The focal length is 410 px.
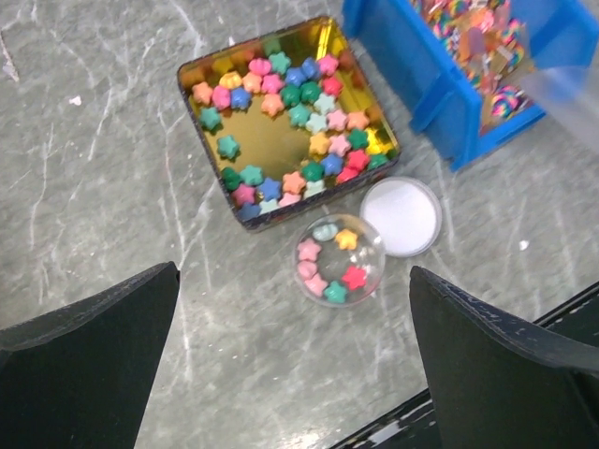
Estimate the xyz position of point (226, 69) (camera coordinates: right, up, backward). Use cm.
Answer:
(-7.7, 16.3, -42.8)

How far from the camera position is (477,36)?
40.3cm

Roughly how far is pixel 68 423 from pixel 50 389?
0.011 meters

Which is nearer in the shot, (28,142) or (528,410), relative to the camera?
(528,410)

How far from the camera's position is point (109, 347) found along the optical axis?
0.325 feet

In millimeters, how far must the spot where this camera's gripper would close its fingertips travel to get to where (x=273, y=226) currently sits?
269

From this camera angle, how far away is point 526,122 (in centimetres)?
39.9

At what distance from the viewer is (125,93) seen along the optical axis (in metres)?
0.438

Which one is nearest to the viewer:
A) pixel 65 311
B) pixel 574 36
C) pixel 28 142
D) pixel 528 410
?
pixel 528 410

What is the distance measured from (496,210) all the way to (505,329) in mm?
388

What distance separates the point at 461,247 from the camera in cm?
42.3

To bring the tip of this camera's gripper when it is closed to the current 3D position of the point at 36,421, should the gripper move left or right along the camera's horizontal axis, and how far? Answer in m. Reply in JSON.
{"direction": "left", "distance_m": 0.045}

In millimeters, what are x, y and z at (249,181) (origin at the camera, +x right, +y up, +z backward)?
(-49, 42, -404)

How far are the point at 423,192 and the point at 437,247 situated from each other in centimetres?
6.1

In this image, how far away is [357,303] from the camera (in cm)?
40.7

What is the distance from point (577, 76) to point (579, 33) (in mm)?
84

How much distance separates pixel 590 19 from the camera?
355 mm

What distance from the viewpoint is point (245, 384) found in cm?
38.6

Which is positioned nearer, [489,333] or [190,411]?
[489,333]

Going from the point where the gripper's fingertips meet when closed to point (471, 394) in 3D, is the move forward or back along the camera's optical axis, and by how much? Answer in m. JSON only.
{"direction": "back", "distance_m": 0.057}

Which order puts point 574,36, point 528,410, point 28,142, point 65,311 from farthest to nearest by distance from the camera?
point 28,142
point 574,36
point 65,311
point 528,410

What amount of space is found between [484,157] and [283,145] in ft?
0.735

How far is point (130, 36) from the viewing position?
451 mm

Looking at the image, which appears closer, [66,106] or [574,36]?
[574,36]

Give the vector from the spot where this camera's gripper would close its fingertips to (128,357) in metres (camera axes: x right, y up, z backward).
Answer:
(-0.044, -0.018, 0.040)

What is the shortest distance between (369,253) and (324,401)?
0.496ft

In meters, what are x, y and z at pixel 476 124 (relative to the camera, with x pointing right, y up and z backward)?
(0.157, 0.088, -0.354)
